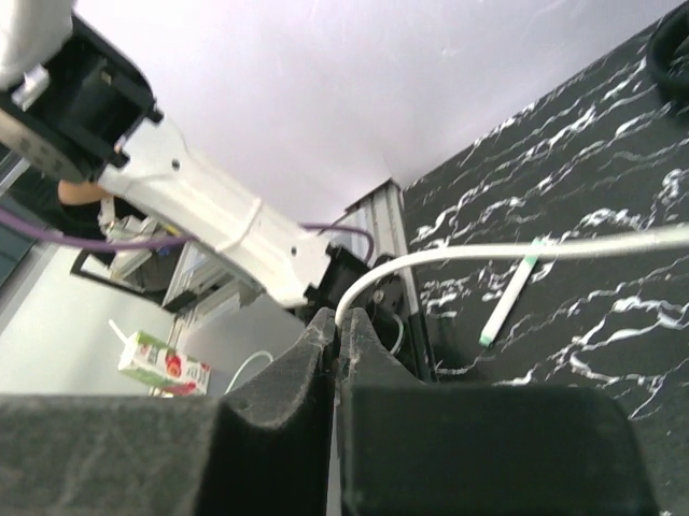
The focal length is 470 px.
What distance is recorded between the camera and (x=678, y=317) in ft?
1.125

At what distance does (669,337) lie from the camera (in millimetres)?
339

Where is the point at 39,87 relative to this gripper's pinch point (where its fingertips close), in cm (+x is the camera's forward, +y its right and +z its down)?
(17.3, -20.5, -13.4)

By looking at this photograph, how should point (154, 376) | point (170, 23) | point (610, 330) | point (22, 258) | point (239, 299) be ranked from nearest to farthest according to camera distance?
point (610, 330)
point (170, 23)
point (154, 376)
point (239, 299)
point (22, 258)

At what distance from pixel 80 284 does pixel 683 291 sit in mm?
2617

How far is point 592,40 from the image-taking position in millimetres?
595

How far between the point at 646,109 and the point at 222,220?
0.456 m

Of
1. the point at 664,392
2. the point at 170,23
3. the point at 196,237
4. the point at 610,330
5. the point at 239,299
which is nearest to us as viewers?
the point at 664,392

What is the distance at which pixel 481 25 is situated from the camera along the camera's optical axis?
0.589m

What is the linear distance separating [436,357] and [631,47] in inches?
17.87

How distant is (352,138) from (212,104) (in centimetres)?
20.1

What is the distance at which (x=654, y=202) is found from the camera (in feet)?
1.361

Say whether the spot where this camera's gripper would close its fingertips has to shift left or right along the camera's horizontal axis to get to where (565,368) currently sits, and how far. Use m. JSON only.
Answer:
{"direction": "right", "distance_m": 0.186}

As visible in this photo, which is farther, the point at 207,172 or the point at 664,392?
the point at 207,172

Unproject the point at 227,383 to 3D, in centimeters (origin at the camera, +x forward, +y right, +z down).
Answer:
(72.4, -17.9, 19.3)

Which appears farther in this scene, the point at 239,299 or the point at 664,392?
the point at 239,299

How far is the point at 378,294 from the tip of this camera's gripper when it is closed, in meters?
0.442

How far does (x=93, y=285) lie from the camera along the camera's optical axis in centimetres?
246.1

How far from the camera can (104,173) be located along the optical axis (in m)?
0.352

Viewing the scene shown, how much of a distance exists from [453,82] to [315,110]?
195 mm

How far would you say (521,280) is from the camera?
0.456 metres

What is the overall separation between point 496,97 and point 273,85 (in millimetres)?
310

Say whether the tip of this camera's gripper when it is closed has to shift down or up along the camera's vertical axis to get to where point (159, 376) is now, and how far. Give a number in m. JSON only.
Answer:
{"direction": "down", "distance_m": 0.159}

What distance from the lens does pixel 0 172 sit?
79.5 centimetres

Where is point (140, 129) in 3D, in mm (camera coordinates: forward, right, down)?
(359, -154, -97)

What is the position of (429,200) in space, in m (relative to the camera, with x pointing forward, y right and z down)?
(0.656, 0.120, -0.081)

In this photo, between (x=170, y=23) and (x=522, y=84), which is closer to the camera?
(x=170, y=23)
